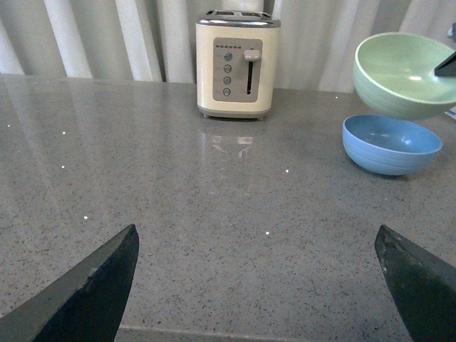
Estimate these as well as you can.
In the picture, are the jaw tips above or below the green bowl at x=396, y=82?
In the picture, the jaw tips are below the green bowl at x=396, y=82.
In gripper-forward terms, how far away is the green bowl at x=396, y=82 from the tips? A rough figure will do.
The green bowl at x=396, y=82 is 34 centimeters ahead.
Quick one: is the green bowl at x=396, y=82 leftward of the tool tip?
nope
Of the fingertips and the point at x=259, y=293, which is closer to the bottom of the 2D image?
The point at x=259, y=293 is closer to the bottom edge than the fingertips.
